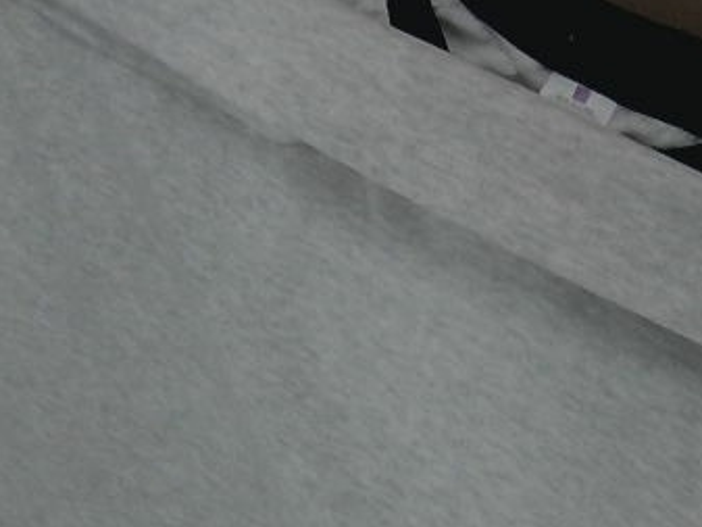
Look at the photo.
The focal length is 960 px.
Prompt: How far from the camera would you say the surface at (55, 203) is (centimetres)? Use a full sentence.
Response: The depth of the surface at (55, 203) is 41.5 centimetres.

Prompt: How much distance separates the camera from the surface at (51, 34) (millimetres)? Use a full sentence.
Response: The surface at (51, 34) sits 411 millimetres from the camera.

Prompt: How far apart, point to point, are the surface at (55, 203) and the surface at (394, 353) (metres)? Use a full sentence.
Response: The distance separating the surface at (55, 203) and the surface at (394, 353) is roughly 0.161 metres.

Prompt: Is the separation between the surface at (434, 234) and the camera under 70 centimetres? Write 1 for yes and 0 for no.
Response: 1

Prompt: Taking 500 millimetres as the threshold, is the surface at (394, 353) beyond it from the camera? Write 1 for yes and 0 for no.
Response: 0

